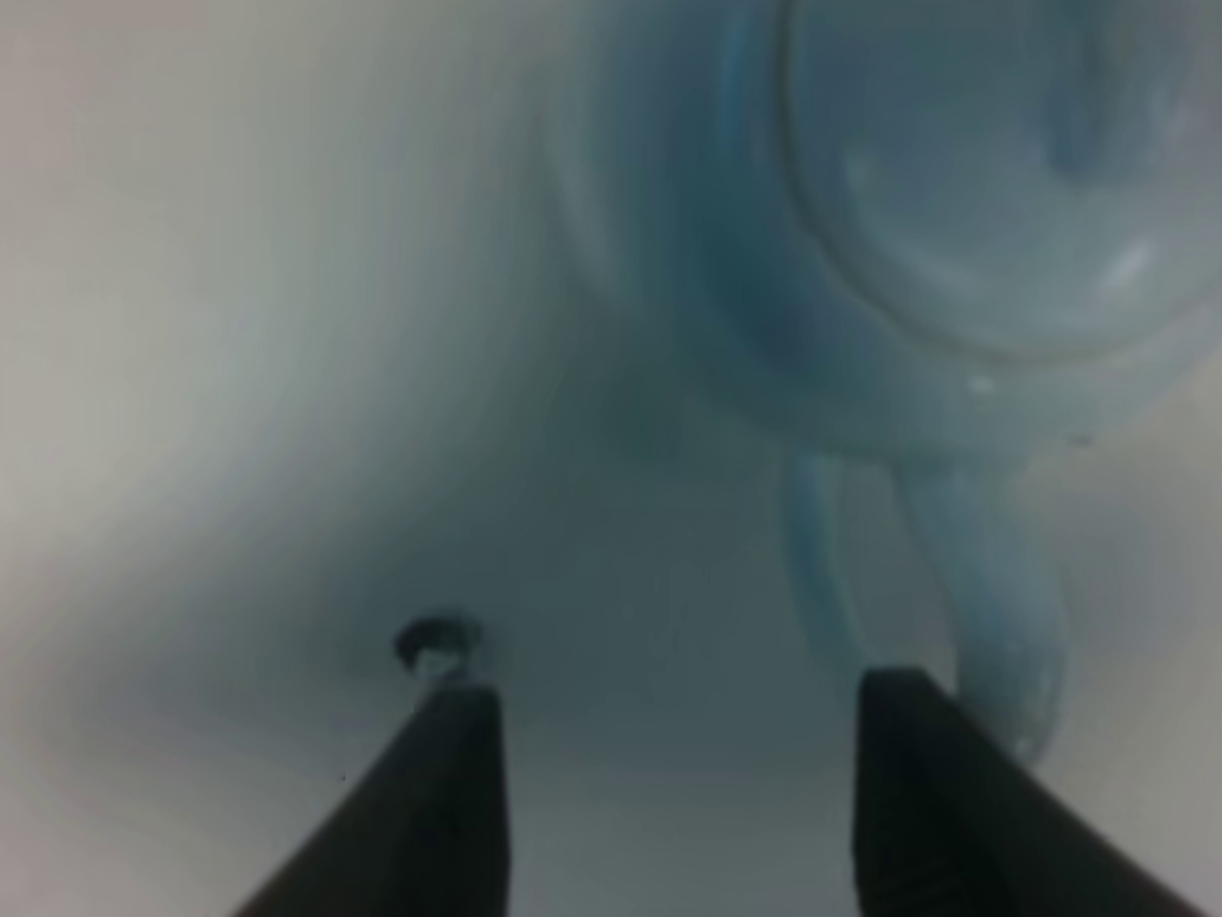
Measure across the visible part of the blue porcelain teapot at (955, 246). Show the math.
Actual size ≈ 10.4 cm
Opposite edges: (561, 58), (1196, 362)
Apparent size = sqrt((1196 - 561)^2 + (362 - 58)^2) = 704 px
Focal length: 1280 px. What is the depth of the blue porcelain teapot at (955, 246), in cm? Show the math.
Depth = focal length * actual size / apparent size = 1280 * 10.4 / 704 = 18.9 cm
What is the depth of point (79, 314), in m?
0.155
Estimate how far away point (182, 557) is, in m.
0.161
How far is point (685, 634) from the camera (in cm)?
17.9
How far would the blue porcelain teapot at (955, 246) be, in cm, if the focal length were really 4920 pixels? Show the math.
Depth = focal length * actual size / apparent size = 4920 * 10.4 / 704 = 72.7 cm
